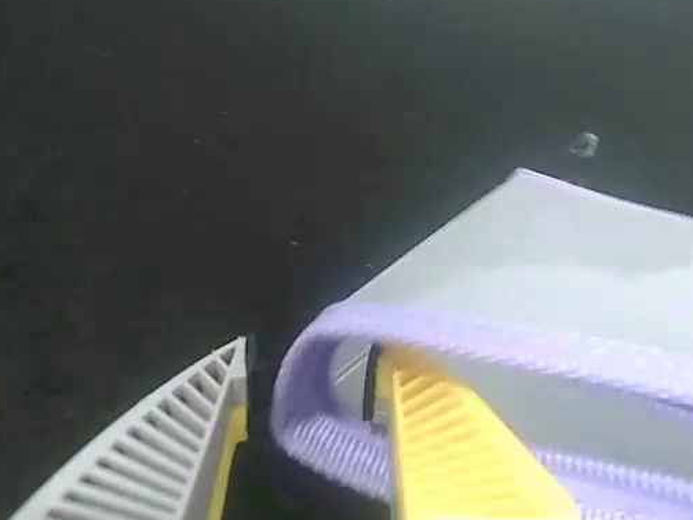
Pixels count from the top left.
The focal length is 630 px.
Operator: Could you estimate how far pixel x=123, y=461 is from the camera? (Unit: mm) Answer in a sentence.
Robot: The camera is 92 mm from pixel x=123, y=461.
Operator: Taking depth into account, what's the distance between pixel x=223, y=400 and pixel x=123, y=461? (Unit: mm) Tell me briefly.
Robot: roughly 23 mm
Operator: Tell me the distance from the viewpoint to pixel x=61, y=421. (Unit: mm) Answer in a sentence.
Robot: That's 183 mm.
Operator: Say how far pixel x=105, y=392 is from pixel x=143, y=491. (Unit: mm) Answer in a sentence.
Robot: It comes to 114 mm.
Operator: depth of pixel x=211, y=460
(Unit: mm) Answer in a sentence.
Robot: It's about 102 mm away.
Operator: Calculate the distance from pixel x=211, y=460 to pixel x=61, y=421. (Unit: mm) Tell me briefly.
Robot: roughly 103 mm
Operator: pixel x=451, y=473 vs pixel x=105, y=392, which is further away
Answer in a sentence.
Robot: I think pixel x=105, y=392.
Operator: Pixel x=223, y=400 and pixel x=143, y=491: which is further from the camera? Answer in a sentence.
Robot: It's pixel x=223, y=400.
